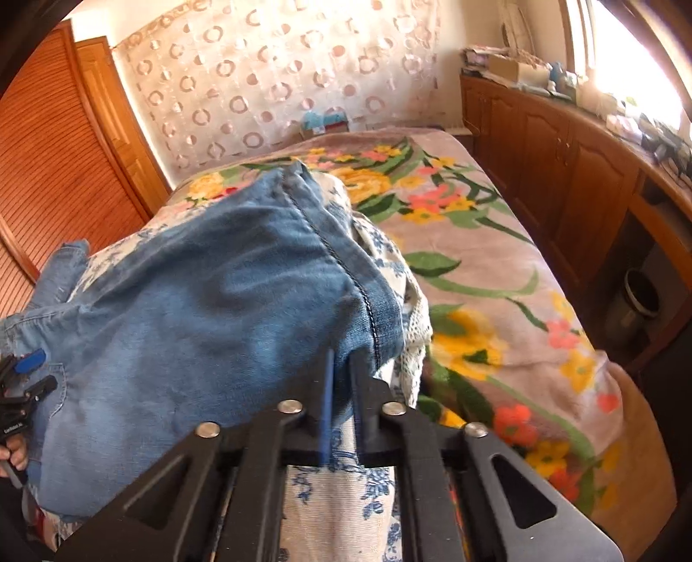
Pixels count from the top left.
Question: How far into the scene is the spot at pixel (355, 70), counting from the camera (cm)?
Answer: 136.7cm

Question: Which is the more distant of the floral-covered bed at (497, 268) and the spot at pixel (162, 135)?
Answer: the spot at pixel (162, 135)

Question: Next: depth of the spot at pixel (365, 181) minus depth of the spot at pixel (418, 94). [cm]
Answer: -61.6cm

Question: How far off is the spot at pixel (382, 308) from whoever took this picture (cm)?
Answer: 13.9cm

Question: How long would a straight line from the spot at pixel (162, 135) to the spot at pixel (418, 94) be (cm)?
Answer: 201.3cm

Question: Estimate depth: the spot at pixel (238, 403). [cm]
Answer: 12.4cm

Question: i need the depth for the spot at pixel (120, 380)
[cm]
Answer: 14.6cm

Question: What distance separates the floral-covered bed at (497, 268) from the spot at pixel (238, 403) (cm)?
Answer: 54.1cm

